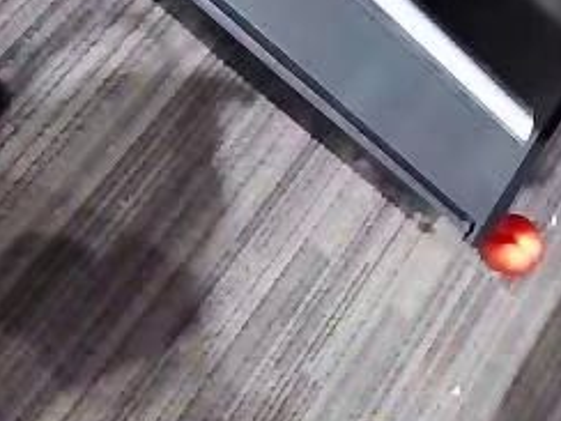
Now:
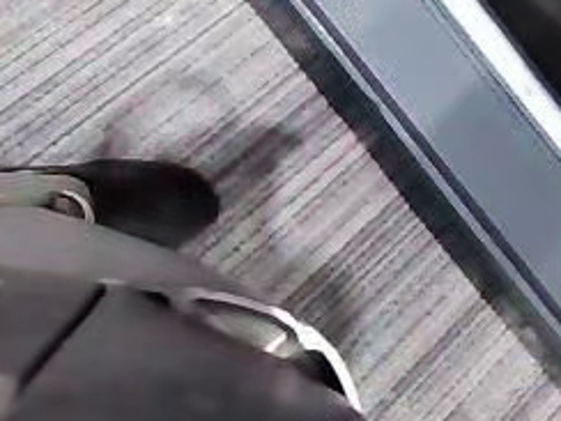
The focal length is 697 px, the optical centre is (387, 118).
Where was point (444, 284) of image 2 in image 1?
[273, 131]
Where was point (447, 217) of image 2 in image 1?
[264, 66]
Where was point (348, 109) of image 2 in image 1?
out of view
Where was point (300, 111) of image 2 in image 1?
out of view
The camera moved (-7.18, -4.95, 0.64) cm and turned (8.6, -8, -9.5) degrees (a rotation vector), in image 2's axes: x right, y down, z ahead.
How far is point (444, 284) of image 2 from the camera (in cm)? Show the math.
In image 1: (273, 131)
Lens distortion: small
With the camera's turn undone = (273, 131) rotated by (-8.6, 8, 9.5) degrees = (361, 224)
Shift in x = 361 - 444 = -83 px
Pixels from centre = 361 - 387 = -26 px
Depth = (focal length * move right - pixels from centre * move ahead) / shift = (697 * (-7.18) - (-26) * 0.64) / (-83) = (-5004.46 - (-16.64)) / (-83) = -4987.82 / (-83) = 60.1 cm
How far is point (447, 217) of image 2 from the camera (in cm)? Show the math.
In image 1: (264, 66)
Lens distortion: small
With the camera's turn undone = (264, 66) rotated by (-8.6, 8, 9.5) degrees = (364, 159)
Shift in x = 364 - 447 = -83 px
Pixels from centre = 364 - 387 = -23 px
Depth = (focal length * move right - pixels from centre * move ahead) / shift = (697 * (-7.18) - (-23) * 0.64) / (-83) = (-5004.46 - (-14.72)) / (-83) = -4989.74 / (-83) = 60.1 cm
